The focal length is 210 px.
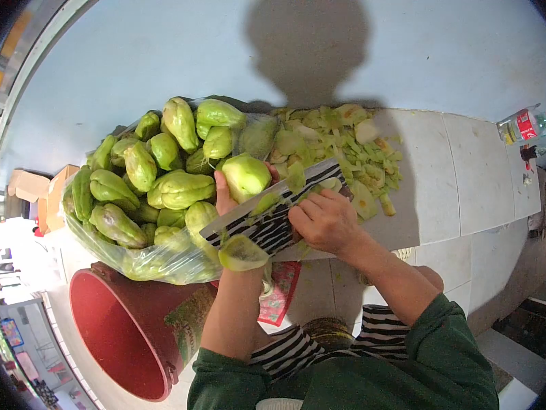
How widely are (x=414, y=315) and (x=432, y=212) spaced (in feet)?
1.129

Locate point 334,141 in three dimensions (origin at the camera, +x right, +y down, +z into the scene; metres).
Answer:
(0.147, -0.153, 0.473)

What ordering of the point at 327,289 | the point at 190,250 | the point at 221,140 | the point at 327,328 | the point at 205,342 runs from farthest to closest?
the point at 327,289
the point at 327,328
the point at 221,140
the point at 190,250
the point at 205,342

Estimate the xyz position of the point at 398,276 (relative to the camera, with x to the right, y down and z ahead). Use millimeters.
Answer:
(183, 105, 255)

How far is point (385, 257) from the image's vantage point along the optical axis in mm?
274

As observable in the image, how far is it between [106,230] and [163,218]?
0.147 meters

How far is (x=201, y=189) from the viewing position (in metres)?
0.399

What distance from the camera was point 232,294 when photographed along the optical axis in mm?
272

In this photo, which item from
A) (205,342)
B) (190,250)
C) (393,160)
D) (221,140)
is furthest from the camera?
(393,160)

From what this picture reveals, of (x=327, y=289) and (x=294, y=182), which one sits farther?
(x=327, y=289)

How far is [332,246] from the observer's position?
276 mm

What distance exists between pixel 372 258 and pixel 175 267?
0.354 m

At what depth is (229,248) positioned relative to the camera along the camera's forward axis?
25.5 cm

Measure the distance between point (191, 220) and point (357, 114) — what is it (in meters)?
0.474

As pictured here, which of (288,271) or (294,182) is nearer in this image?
(294,182)

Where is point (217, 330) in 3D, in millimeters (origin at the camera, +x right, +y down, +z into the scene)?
(-84, 187, 266)

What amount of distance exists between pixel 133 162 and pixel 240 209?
26.6 centimetres

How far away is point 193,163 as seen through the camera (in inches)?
17.74

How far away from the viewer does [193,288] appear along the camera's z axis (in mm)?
621

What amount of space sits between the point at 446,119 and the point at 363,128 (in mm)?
330

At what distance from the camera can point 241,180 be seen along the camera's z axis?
27.6 centimetres

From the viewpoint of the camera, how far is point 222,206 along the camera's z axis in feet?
0.925

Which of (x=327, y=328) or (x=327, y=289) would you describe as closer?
(x=327, y=328)
